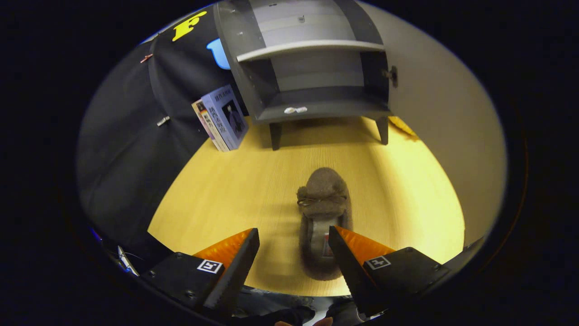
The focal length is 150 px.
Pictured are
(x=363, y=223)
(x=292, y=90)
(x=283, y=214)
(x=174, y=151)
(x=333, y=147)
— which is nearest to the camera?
(x=363, y=223)

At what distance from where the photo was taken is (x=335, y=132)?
1.559 ft

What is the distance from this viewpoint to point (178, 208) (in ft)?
1.245

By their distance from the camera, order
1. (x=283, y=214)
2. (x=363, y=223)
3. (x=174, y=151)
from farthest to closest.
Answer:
(x=174, y=151), (x=283, y=214), (x=363, y=223)

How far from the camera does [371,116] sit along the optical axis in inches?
11.83

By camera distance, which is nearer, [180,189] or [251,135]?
[180,189]

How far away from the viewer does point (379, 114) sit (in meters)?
0.290

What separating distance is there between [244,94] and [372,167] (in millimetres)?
369

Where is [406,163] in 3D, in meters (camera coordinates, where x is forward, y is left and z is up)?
(0.313, -0.302, 0.017)

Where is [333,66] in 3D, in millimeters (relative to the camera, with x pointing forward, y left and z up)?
(417, -151, 443)

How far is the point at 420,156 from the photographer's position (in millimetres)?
314

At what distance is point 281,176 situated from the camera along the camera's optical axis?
1.258 ft

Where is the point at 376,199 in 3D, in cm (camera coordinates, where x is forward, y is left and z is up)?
(27.2, -17.3, -7.3)

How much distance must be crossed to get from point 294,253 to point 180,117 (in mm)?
916

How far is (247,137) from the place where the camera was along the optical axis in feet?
1.883

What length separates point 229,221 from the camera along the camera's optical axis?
31.2 cm

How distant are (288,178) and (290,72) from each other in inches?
18.39

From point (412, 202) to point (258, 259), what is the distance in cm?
34.7

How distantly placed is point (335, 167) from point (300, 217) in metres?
0.167

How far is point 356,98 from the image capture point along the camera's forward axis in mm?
354

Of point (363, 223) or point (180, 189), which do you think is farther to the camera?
point (180, 189)

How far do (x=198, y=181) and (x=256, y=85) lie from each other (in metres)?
0.408

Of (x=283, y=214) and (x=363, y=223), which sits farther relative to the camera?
(x=283, y=214)
